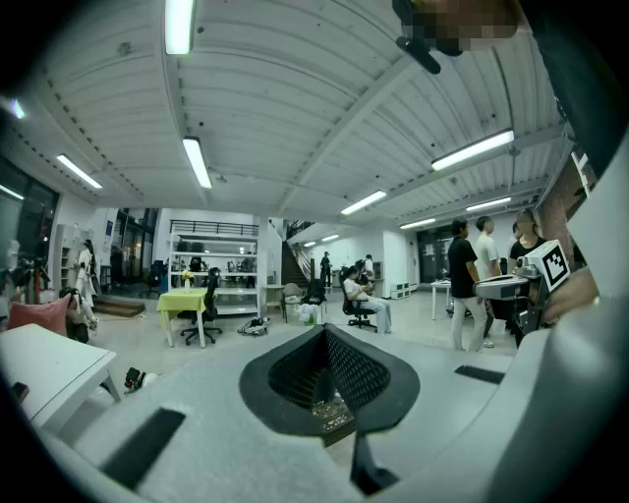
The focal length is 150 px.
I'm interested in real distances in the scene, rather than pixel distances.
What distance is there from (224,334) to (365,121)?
145.04 inches

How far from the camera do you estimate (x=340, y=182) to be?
2.877m

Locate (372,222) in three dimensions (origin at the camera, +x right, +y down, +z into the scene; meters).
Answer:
(1.888, -1.040, 5.034)

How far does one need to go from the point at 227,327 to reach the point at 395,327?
3.077 metres

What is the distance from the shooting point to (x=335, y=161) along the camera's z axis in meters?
2.239

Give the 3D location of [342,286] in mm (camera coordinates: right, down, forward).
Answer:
(400, 602, 2529)

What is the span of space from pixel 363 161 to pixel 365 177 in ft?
1.651

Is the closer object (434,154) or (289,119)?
(289,119)

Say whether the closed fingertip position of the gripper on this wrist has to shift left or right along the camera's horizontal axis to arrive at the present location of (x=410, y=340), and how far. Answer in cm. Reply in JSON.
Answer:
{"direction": "right", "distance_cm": 136.7}

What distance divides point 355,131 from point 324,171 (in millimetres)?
995

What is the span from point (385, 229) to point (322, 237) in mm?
2454

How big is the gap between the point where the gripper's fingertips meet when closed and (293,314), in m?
3.483

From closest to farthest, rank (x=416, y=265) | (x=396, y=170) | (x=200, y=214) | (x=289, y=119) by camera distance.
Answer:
1. (x=289, y=119)
2. (x=396, y=170)
3. (x=416, y=265)
4. (x=200, y=214)

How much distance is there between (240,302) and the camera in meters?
3.582

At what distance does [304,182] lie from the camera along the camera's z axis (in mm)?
2514

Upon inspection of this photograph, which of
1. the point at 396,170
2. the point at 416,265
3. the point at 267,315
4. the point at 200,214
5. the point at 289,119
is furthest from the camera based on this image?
the point at 200,214

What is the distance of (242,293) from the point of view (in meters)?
2.898

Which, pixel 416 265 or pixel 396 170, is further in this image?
pixel 416 265

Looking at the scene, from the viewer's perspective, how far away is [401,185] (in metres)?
2.874

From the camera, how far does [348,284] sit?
8.085ft

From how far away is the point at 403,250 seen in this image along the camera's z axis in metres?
5.287

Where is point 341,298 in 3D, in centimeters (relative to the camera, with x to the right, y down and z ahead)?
(74.1, 156.5, 485.6)

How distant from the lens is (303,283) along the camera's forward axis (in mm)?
6182

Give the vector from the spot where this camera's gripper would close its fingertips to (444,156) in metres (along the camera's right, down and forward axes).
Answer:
(1.696, -1.354, 1.344)

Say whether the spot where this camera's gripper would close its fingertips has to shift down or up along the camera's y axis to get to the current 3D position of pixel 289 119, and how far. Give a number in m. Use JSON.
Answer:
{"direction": "up", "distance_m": 1.633}

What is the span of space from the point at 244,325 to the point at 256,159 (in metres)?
2.946

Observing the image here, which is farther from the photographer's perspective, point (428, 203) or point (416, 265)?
point (416, 265)
